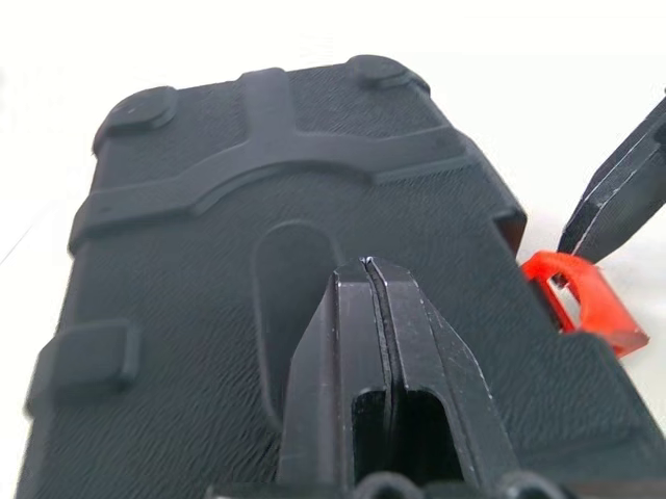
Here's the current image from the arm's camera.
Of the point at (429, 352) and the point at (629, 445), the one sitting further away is the point at (629, 445).
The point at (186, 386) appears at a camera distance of 3.8 inches.
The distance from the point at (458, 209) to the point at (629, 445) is 2.8 inches.
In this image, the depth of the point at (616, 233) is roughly 5.5 inches.
